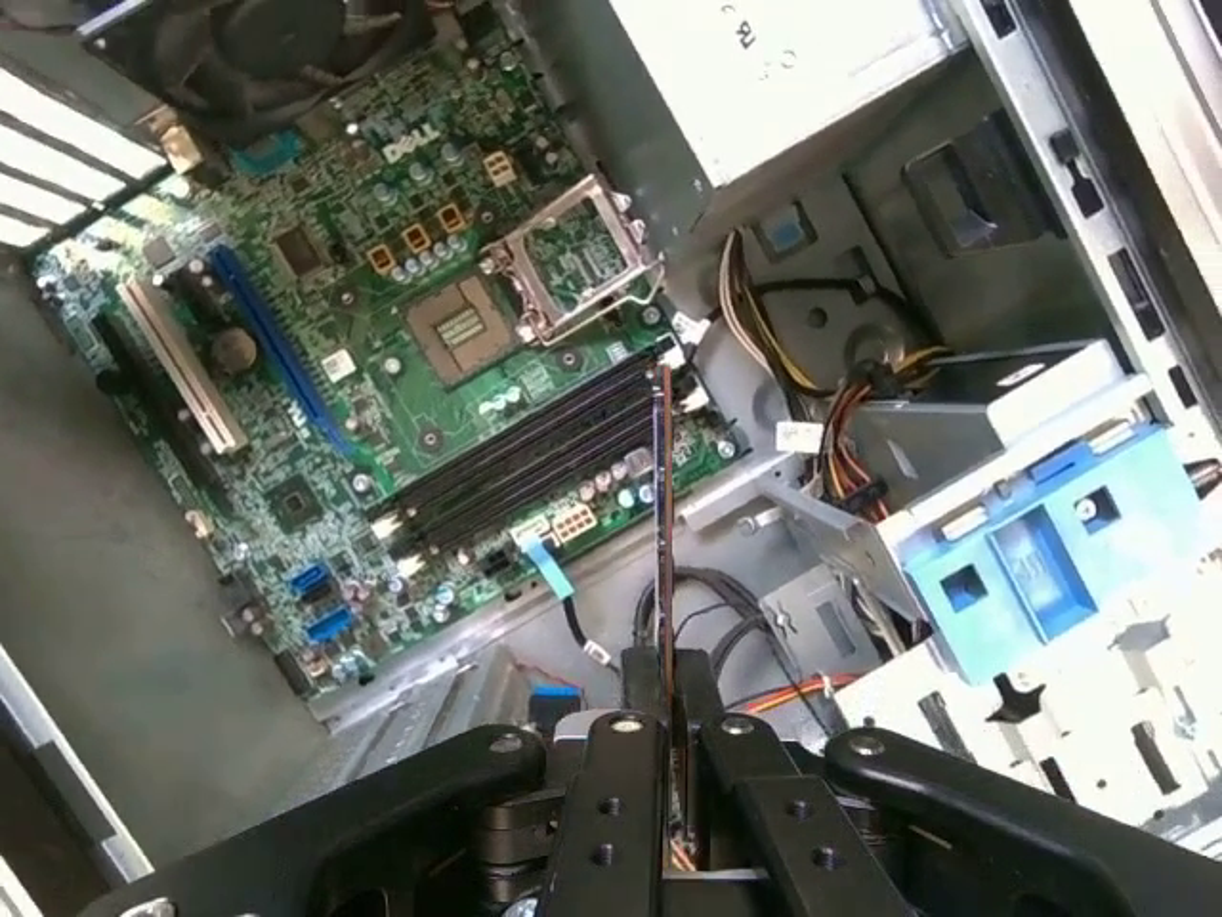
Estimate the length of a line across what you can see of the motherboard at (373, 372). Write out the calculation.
Real span ≈ 24.9 cm
Endpoints: (170, 487), (635, 226)
Span in pixels = sqrt((635 - 170)^2 + (487 - 226)^2) = 533 px
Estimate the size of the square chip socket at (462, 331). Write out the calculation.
Real span ≈ 4.1 cm
Endpoints: (439, 291), (483, 367)
Span in pixels = sqrt((483 - 439)^2 + (367 - 291)^2) = 88 px
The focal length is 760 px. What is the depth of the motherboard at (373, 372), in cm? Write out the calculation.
Distance = focal length * real span / span in pixels = 760 * 24.9 / 533 = 35.5 cm
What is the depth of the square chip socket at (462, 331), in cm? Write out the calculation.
Distance = focal length * real span / span in pixels = 760 * 4.1 / 88 = 35.4 cm
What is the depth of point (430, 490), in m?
0.353
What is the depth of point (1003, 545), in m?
0.216
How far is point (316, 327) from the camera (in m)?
0.351
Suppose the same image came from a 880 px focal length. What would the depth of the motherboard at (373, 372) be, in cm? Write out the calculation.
Distance = focal length * real span / span in pixels = 880 * 24.9 / 533 = 41.1 cm
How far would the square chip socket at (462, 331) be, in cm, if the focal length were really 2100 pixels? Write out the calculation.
Distance = focal length * real span / span in pixels = 2100 * 4.1 / 88 = 97.8 cm
